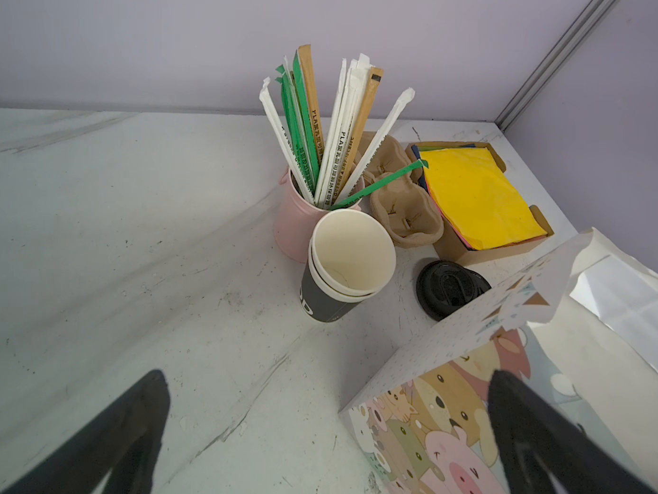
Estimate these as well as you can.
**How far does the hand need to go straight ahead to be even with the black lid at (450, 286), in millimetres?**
292 mm

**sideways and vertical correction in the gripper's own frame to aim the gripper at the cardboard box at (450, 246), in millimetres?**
178 mm right, then 181 mm down

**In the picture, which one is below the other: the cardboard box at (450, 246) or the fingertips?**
the fingertips

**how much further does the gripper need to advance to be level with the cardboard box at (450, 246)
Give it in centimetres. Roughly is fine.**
35 cm

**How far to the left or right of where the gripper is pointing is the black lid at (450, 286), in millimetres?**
164 mm right

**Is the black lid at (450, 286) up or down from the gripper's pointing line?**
down

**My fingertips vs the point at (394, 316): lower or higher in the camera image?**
lower

